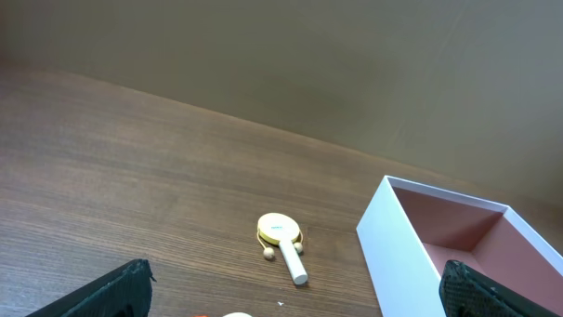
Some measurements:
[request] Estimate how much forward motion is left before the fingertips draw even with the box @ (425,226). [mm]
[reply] The box @ (425,226): 259 mm.
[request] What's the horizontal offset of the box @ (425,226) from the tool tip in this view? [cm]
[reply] About 17.1 cm to the right.
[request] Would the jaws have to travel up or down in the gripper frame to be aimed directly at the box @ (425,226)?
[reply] It's down in the gripper's frame.
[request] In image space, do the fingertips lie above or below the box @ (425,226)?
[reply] The fingertips appear below the box @ (425,226) in the frame.
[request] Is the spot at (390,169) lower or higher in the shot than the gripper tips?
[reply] In the shot, the spot at (390,169) appears higher than the gripper tips.
